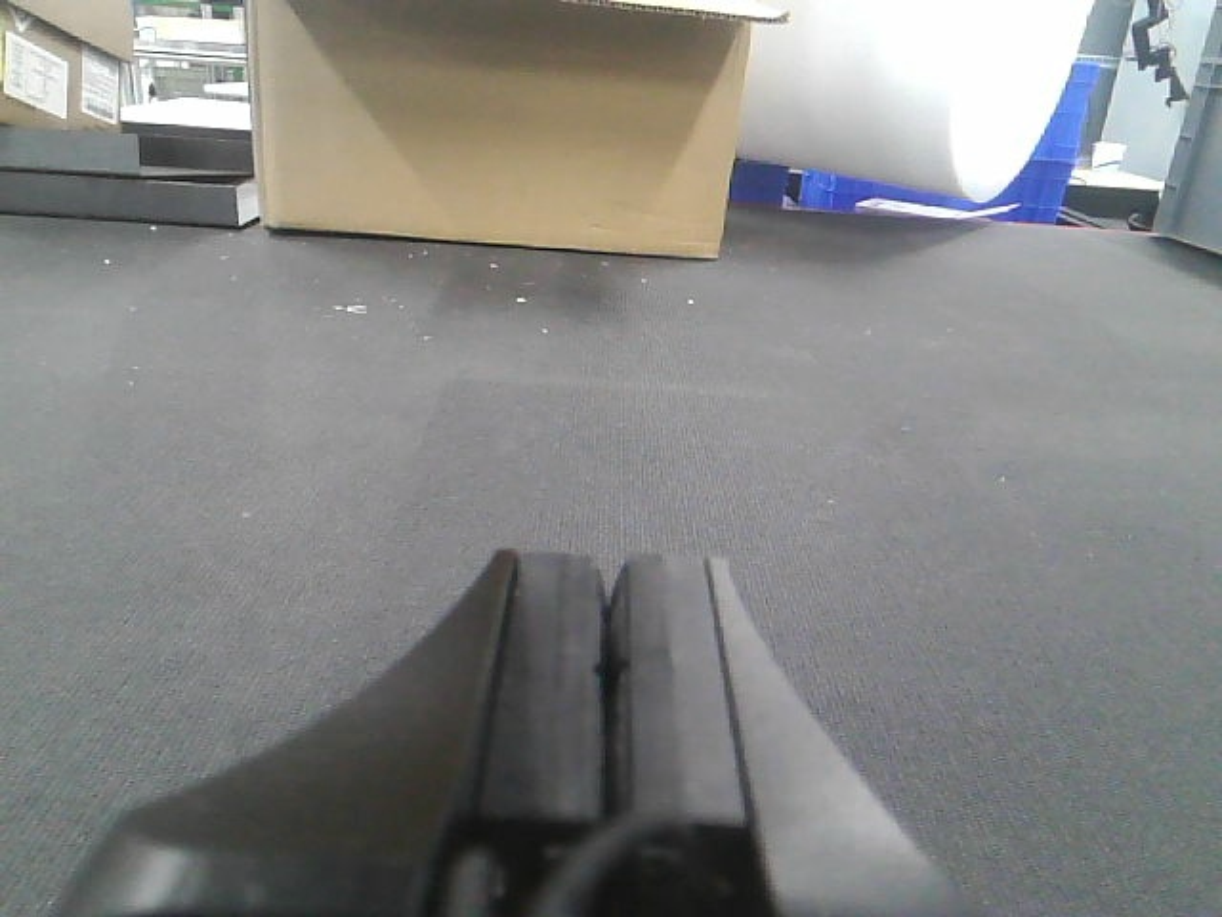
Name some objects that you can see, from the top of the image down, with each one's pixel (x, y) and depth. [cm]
1. white cylindrical roll: [942, 96]; 97.4 cm
2. brown cardboard box: [585, 125]; 88.4 cm
3. blue plastic crate: [762, 184]; 129.6 cm
4. blue plastic crate: [1039, 190]; 154.4 cm

